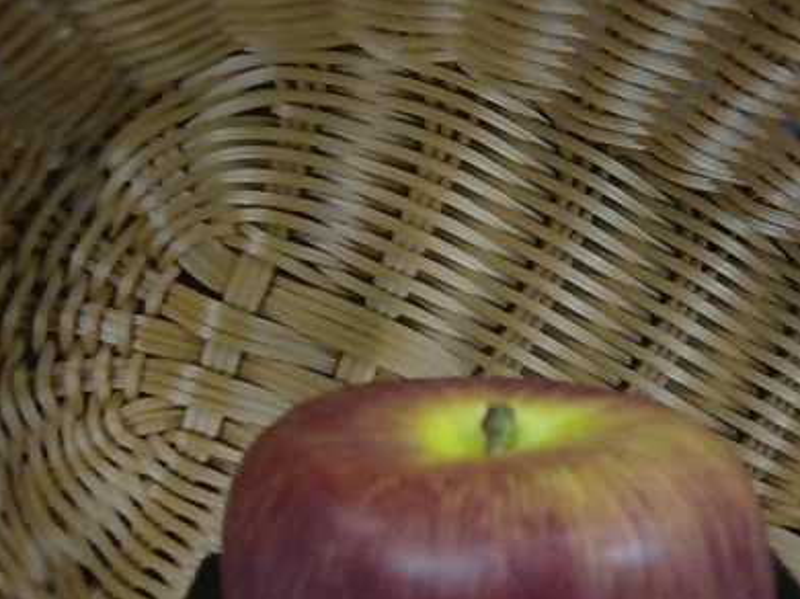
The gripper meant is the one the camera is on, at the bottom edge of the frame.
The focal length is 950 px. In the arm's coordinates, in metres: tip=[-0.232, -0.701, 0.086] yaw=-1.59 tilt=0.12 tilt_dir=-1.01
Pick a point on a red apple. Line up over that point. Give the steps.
Red apple: pixel (478, 556)
Where the gripper would land: (482, 587)
Gap right in the image ≈ -0.006 m
Gap up in the image ≈ 0.021 m
Image right, in the arm's axes = (cos(yaw), sin(yaw)) = (cos(-1.59), sin(-1.59)) = (-0.019, -1.000)
Image up, in the arm's axes = (-sin(yaw), cos(yaw)) = (1.000, -0.019)
Move = gap right × image right + gap up × image up = -0.006 × (-0.019, -1.000) + 0.021 × (1.000, -0.019) = (0.021, 0.006) m
Target = tip + move = (-0.232, -0.701) + (0.021, 0.006) = (-0.211, -0.695) m
Distance to move = √(0.021² + 0.006²) = 0.022 m
Lined up already (within 0.02 m)? 0.022 ≥ 0.02, so no
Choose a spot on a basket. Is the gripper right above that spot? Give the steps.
Basket: pixel (255, 91)
Where the gripper would land: (482, 587)
Gap right in the image ≈ -0.039 m
Gap up in the image ≈ 0.090 m
Image right, in the arm's axes = (cos(yaw), sin(yaw)) = (cos(-1.59), sin(-1.59)) = (-0.019, -1.000)
Image up, in the arm's axes = (-sin(yaw), cos(yaw)) = (1.000, -0.019)
Move = gap right × image right + gap up × image up = -0.039 × (-0.019, -1.000) + 0.090 × (1.000, -0.019) = (0.091, 0.037) m
Target = tip + move = (-0.232, -0.701) + (0.091, 0.037) = (-0.141, -0.664) m
Distance to move = √(0.091² + 0.037²) = 0.098 m
Lined up (within 0.02 m)? 0.098 ≥ 0.02, so no
